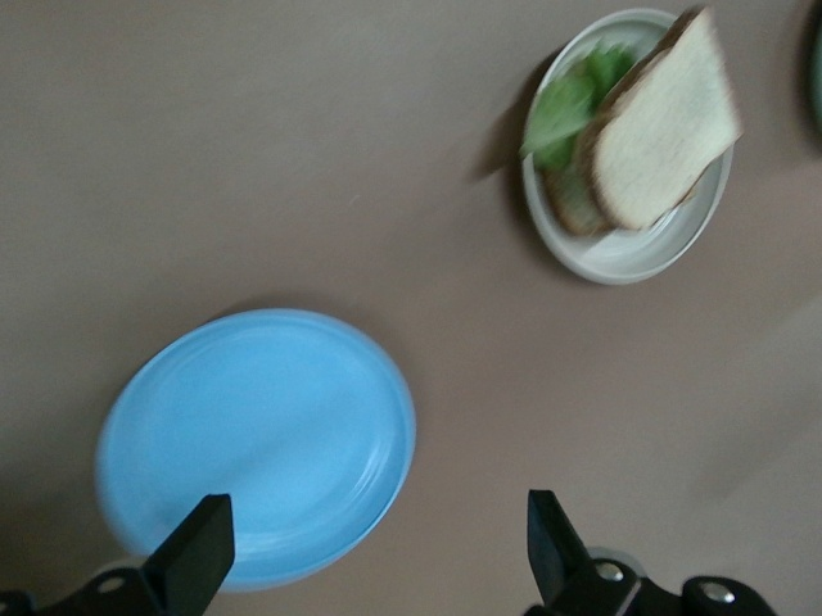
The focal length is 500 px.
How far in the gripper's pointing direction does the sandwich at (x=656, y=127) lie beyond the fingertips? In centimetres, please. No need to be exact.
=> Looks like 19 cm.
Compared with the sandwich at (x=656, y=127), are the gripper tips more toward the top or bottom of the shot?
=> The gripper tips are nearer the bottom of the shot than the sandwich at (x=656, y=127).
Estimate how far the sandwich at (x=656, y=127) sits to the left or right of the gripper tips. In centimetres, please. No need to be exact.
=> 18 cm to the right.
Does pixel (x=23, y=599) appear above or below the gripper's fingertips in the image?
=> Pixel (x=23, y=599) appears below the gripper's fingertips in the image.
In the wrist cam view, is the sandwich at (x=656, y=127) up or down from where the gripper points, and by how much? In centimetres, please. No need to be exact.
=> 17 cm up relative to the gripper axis.
